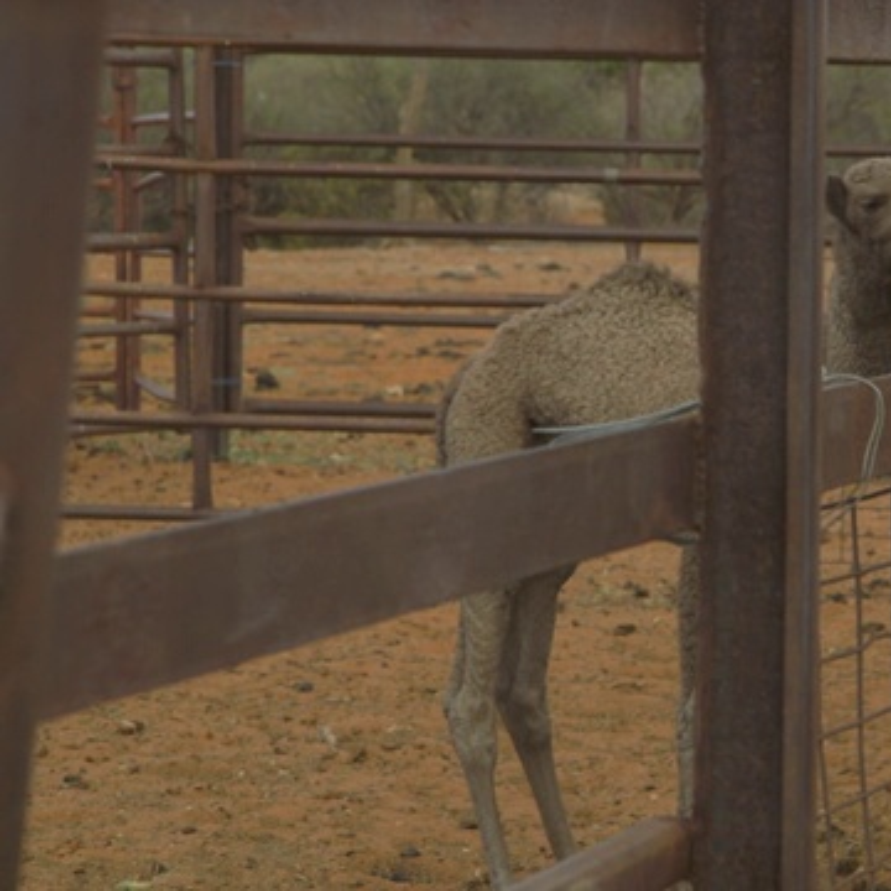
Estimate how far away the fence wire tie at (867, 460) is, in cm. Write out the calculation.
Edges: (838, 371), (835, 528)
Real span ≈ 18.9 cm
Span in pixels = √((838 − 835)² + (528 − 371)²) = 157 px
Focal length ≈ 4960 px
Depth = focal length × real span / span in pixels = 4960 × 18.9 / 157 = 597.1 cm
